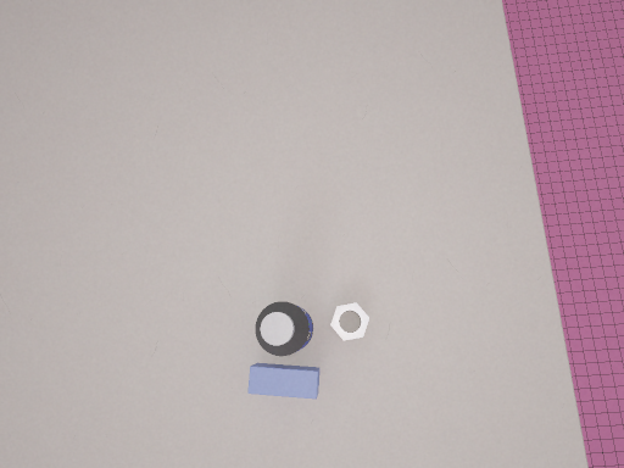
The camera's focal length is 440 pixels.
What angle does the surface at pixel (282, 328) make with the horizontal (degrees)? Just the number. 0
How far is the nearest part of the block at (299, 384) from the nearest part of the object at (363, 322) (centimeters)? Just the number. 4
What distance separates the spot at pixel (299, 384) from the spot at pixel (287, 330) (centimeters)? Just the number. 9
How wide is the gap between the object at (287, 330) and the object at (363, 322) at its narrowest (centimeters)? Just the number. 2
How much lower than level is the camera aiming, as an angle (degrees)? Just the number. 78
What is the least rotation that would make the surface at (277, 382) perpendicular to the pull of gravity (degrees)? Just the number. 0
